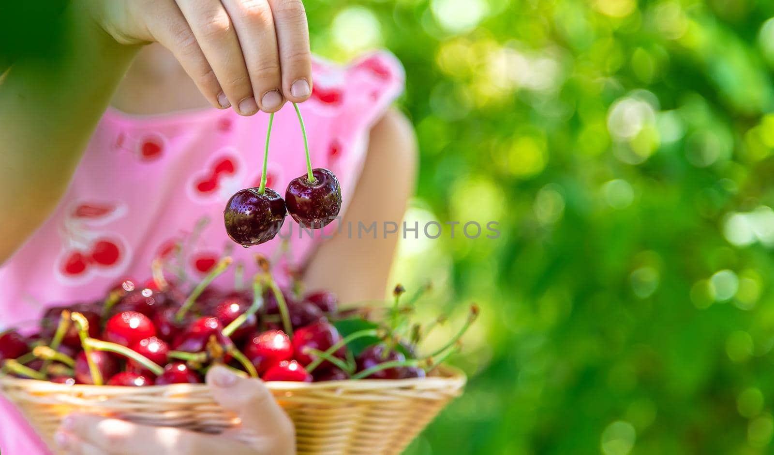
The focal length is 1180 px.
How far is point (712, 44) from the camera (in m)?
0.853
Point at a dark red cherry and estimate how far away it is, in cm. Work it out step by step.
Position in the image: (254, 216)
Edges: (226, 230), (284, 201)
Size in pixels = √((284 - 226)² + (230 - 201)²) = 65 px
True size ≈ 2.3 cm
Distance = focal length × true size / size in pixels = 1180 × 2.3 / 65 = 41.8 cm
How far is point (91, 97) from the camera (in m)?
0.433
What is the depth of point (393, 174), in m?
0.843
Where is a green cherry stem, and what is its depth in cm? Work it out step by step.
Position in the image: (265, 155)
Edges: (261, 194), (271, 113)
Size in pixels = √((271 - 261)² + (194 - 113)²) = 82 px
True size ≈ 2.9 cm
Distance = focal length × true size / size in pixels = 1180 × 2.9 / 82 = 41.7 cm
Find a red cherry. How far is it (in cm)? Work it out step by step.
Position in the image: (201, 335)
Edges: (172, 344), (222, 329)
Size in pixels = √((222 - 172)² + (344 - 329)²) = 52 px
True size ≈ 2.5 cm
Distance = focal length × true size / size in pixels = 1180 × 2.5 / 52 = 56.7 cm
